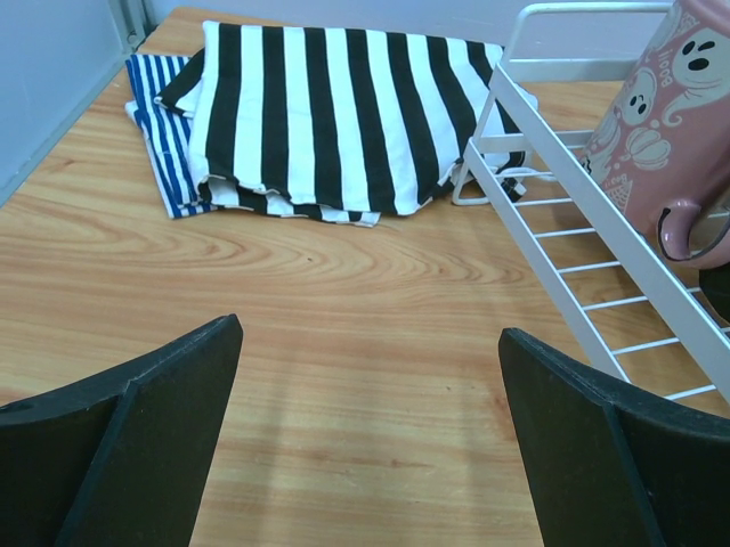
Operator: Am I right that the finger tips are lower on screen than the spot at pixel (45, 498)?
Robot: no
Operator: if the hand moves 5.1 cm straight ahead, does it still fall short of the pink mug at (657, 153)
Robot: yes
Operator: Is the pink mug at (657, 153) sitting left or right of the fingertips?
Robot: right
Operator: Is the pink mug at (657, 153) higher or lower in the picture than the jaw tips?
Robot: higher
